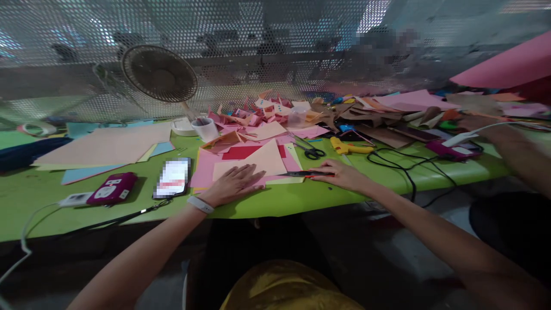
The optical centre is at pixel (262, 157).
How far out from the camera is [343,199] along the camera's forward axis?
331 millimetres

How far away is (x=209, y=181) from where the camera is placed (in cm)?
37.5

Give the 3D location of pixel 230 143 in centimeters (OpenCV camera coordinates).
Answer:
(-11.9, -6.7, 50.3)

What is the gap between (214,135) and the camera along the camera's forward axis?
0.478 m

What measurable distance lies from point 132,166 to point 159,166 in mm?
93

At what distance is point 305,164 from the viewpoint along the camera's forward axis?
40.8 centimetres

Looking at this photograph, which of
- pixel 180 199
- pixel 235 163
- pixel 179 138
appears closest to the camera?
pixel 180 199

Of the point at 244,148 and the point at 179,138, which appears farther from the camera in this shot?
the point at 179,138

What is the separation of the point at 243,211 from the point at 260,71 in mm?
2081

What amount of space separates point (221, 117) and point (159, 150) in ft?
0.951

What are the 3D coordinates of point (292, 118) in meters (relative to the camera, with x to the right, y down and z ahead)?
(0.130, -0.221, 0.589)

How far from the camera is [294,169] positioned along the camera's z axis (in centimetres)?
39.2

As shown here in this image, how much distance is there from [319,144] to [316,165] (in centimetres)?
12.8

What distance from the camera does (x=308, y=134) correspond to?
526mm

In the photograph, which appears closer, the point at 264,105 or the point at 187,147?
the point at 187,147

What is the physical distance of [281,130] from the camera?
538mm

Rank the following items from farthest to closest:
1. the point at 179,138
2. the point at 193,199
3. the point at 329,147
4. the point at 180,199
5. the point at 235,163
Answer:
the point at 179,138, the point at 329,147, the point at 235,163, the point at 180,199, the point at 193,199

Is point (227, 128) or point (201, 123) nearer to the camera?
point (201, 123)

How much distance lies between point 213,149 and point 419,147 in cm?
71.8

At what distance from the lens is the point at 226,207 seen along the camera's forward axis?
30.8 centimetres

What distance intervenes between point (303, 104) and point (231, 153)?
0.477 meters

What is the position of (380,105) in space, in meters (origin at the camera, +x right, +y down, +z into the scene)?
(0.566, -0.327, 0.647)

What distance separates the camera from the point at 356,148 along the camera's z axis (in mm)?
433
